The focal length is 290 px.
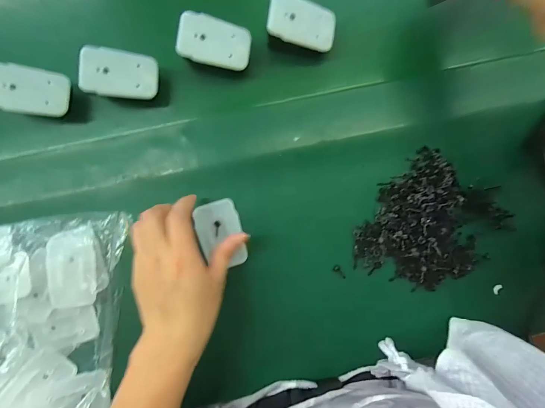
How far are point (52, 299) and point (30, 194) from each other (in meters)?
0.108

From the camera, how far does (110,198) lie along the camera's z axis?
0.309m

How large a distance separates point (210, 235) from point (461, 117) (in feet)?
1.138

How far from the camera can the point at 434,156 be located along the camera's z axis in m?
0.310

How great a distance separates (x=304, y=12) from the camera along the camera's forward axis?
28.6 cm

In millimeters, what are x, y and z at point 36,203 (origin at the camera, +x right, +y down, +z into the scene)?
(-239, -1, 297)

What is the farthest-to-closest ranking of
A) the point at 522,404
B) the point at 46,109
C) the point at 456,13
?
the point at 456,13 > the point at 46,109 > the point at 522,404

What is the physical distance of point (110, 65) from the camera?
282 millimetres

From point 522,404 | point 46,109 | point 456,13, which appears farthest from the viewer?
point 456,13

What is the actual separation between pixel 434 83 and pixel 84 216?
17.72 inches

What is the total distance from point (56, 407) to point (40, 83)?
31.1 centimetres

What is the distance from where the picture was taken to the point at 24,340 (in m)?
0.299

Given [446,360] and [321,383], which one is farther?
[321,383]

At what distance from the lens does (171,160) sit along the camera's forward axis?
0.310 m

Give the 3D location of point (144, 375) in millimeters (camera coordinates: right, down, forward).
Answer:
(-100, 134, 229)

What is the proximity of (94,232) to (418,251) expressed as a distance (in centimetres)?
33.5

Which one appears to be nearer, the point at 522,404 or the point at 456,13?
the point at 522,404

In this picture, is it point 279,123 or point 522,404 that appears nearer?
point 522,404

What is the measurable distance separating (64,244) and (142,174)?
0.100 metres

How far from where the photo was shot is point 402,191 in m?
0.310

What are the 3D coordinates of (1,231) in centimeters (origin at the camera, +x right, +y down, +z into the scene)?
(-26.4, 2.7, 28.6)

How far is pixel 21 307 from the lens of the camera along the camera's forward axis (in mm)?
296

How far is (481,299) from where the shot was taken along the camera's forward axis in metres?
0.319
